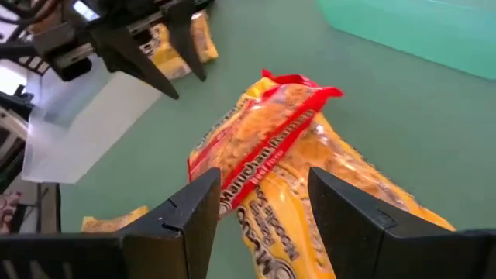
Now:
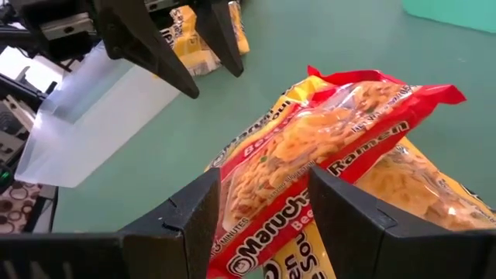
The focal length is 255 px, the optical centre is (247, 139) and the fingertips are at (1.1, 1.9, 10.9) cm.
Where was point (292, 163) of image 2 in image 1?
[247, 141]
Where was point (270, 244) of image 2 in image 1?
[239, 194]
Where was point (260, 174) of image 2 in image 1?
[228, 150]
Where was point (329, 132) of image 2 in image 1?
[269, 119]
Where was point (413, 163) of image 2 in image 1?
[324, 135]
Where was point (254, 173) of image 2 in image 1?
[224, 150]
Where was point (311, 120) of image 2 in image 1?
[259, 112]
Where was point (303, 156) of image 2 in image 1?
[253, 135]
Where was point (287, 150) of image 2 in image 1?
[244, 133]
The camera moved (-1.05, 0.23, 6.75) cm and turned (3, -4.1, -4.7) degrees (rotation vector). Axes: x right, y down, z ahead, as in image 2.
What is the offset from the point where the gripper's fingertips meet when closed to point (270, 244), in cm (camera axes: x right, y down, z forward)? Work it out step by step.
Match in image 1: (239, 194)
Lens distortion: small
Without the rotation = (239, 194) rotated by (-3, 4.1, 4.7) degrees = (252, 208)
Shift in y = 208 - 244 = -36 px
Pixels from centre = 208 - 139 = 69 px
Depth = (focal length * move down - pixels from centre * move ahead) / shift = (255 * 0.23 - 69 * 6.75) / (-36) = (58.65 - 465.75) / (-36) = -407.1 / (-36) = 11.3 cm
Right of the camera = (x - centre x) * depth / focal length = (270 - 247) * 11.3 / 255 = 1.0 cm
Down from the camera = (y - centre y) * depth / focal length = (244 - 139) * 11.3 / 255 = 4.7 cm
From the fingertips = (right, down, depth) - fingertips = (1.0, 4.7, 11.3) - (1.1, 1.9, 10.9) = (-0.1, 2.8, 0.4) cm
If I closed now, would that point be between the fingertips? no
